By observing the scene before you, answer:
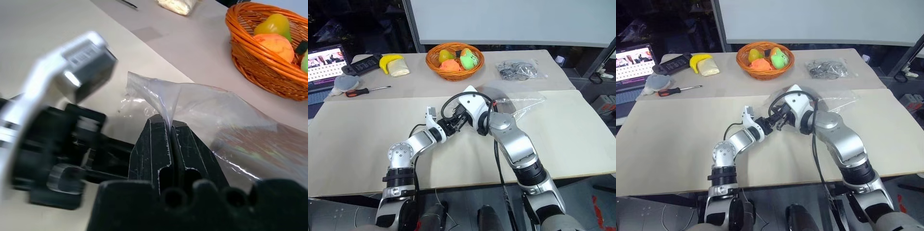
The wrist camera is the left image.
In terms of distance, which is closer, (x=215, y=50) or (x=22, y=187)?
(x=22, y=187)

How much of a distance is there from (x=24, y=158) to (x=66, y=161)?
0.067ft

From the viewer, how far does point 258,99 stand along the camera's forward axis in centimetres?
30.6

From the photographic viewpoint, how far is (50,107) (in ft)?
0.362

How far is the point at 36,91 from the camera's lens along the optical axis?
9.8 centimetres

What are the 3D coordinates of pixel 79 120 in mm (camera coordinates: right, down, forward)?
(-43, 3, 113)

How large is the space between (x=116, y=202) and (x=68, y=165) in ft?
0.183

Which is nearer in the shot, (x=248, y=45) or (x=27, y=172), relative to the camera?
(x=27, y=172)

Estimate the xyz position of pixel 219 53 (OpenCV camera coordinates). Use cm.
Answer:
(13.5, -12.4, 37.7)

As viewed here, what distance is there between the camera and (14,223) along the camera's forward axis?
5.69 inches

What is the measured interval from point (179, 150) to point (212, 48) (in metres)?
0.362

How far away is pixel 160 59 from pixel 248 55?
0.460ft

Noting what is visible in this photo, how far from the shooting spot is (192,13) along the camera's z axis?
0.476 m

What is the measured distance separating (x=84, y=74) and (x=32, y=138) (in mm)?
45

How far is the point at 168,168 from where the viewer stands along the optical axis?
0.065 metres

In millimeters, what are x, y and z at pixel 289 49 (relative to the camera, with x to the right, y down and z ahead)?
(229, -111, 313)

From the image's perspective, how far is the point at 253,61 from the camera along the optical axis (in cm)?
29.8

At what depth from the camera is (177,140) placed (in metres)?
0.077

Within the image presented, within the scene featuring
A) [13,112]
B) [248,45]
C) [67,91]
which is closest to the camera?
[13,112]

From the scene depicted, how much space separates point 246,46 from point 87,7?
1.027 feet

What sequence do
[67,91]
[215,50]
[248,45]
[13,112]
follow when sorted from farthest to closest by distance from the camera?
[215,50]
[248,45]
[67,91]
[13,112]

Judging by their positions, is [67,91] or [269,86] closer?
[67,91]

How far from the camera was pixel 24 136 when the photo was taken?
0.308ft
